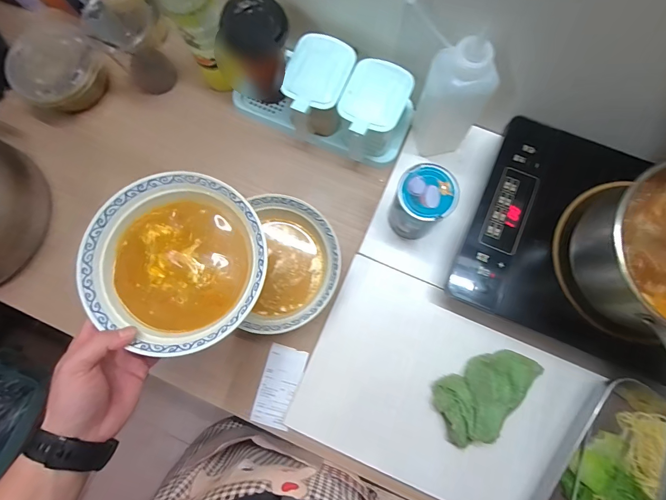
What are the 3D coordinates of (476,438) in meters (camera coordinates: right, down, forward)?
(0.183, 0.239, 0.442)

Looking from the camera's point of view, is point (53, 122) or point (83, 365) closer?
point (83, 365)

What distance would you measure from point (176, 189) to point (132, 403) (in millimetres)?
225

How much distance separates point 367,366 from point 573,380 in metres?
0.282

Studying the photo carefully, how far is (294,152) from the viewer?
1.943 feet

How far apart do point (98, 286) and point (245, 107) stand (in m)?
0.366

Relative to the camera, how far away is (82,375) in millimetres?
309

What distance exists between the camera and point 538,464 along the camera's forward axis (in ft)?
1.504

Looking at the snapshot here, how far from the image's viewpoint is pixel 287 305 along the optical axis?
487 mm

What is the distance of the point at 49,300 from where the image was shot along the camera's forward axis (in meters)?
0.614

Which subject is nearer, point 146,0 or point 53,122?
point 146,0

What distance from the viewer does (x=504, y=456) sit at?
18.14 inches

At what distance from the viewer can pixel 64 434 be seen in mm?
303

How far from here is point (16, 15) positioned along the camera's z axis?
66.8 cm

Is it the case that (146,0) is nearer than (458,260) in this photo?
No

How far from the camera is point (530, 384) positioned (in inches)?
18.91

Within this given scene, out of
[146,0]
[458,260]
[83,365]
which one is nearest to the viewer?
[83,365]

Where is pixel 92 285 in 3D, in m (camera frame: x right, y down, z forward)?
(-0.242, 0.035, 0.354)

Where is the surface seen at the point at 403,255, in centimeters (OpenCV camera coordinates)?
(10.8, 0.8, 53.1)

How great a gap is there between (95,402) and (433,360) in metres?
0.401

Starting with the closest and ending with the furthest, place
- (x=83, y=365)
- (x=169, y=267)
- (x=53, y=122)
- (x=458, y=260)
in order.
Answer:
(x=83, y=365) < (x=169, y=267) < (x=458, y=260) < (x=53, y=122)

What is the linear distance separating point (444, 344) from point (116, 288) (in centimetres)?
42.0

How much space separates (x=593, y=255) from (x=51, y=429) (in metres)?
0.593
